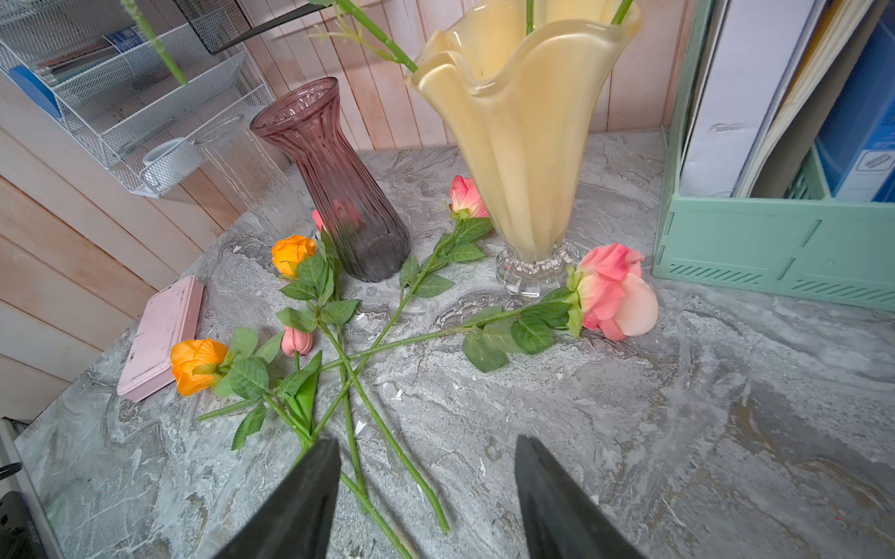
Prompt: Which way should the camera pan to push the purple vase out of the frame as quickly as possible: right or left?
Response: right

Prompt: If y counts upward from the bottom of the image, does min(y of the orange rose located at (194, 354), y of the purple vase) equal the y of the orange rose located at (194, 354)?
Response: yes

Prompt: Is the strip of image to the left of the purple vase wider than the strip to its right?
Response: no

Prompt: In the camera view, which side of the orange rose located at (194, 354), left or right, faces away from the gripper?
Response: left

